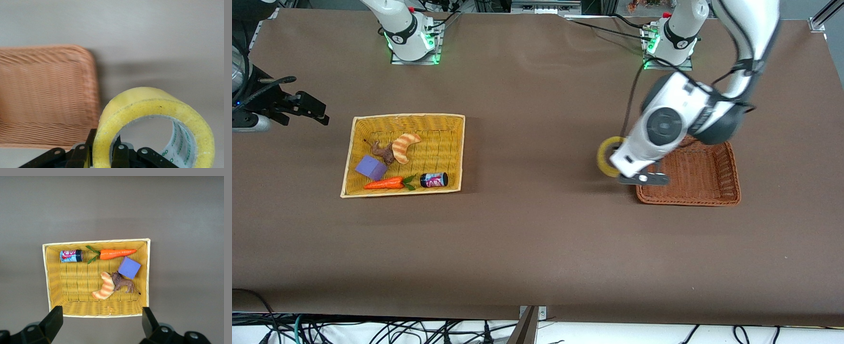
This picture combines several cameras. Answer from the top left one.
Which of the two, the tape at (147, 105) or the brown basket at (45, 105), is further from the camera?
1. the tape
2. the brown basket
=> 2. the brown basket
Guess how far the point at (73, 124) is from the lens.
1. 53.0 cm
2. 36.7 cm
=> 2. 36.7 cm
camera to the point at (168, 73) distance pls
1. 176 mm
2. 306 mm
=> 2. 306 mm
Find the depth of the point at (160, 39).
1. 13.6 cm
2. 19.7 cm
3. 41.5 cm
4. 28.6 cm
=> 4. 28.6 cm
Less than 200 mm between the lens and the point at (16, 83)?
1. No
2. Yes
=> 1. No
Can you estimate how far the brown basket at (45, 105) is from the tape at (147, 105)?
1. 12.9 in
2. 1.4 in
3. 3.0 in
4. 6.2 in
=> 1. 12.9 in
